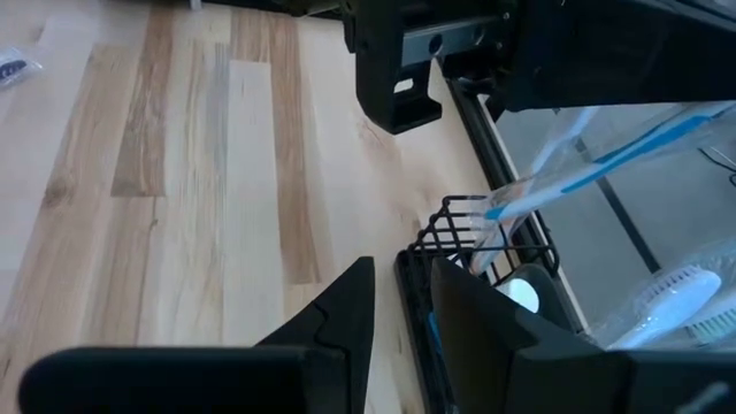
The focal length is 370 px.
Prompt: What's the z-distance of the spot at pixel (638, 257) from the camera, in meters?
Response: 1.668 m

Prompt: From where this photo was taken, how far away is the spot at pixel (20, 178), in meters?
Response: 0.286 m

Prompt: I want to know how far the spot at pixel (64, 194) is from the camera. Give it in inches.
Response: 11.3 in

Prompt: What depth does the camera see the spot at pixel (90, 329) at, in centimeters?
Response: 24.4 cm

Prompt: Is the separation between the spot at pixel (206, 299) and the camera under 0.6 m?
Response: yes

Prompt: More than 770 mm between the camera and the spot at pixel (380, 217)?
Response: no

